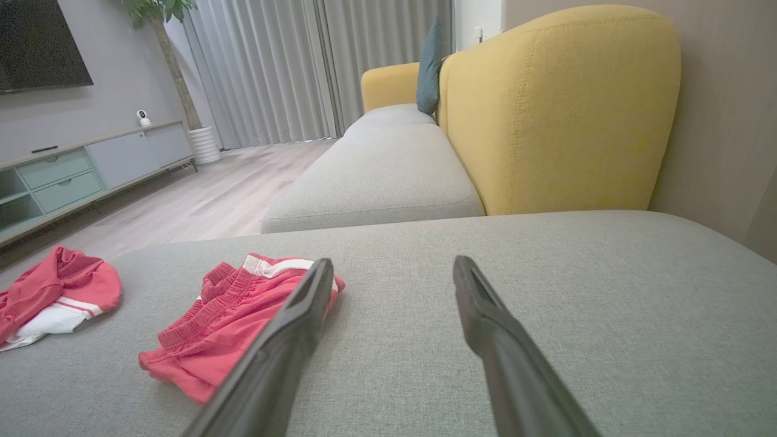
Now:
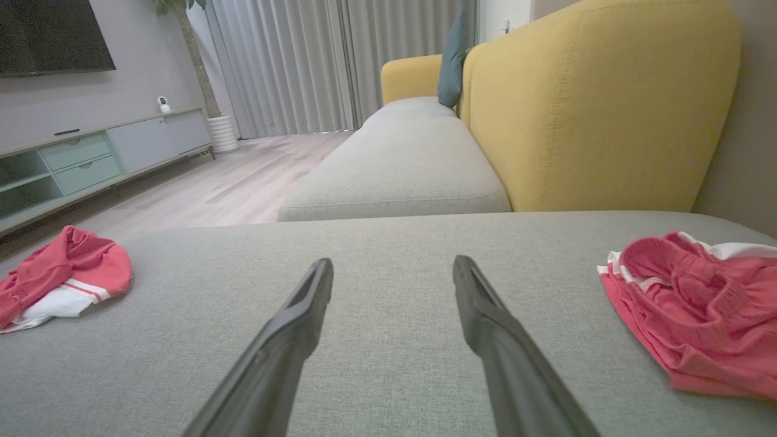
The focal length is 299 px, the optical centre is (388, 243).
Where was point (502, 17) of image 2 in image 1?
[475, 26]
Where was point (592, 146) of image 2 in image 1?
[552, 153]
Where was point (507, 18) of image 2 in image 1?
[480, 27]
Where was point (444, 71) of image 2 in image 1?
[422, 80]
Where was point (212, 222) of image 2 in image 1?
[197, 235]
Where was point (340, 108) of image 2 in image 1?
[322, 116]
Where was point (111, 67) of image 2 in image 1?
[89, 82]
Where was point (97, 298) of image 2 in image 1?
[90, 314]
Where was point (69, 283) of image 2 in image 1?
[61, 301]
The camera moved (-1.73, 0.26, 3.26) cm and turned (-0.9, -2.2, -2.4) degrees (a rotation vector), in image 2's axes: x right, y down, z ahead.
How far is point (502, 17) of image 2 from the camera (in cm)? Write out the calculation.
In image 1: (475, 26)
Lens distortion: small
With the camera's turn undone = (475, 26) rotated by (0.9, 2.2, 2.4) degrees = (498, 20)
Shift in x = 498 - 502 = -4 px, too small to triangulate
Estimated depth ≈ 200.1 cm
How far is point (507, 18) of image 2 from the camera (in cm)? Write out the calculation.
In image 1: (480, 27)
Lens distortion: small
With the camera's turn undone = (480, 27) rotated by (0.9, 2.2, 2.4) degrees = (503, 21)
Shift in x = 503 - 507 = -4 px, too small to triangulate
Estimated depth ≈ 190.6 cm
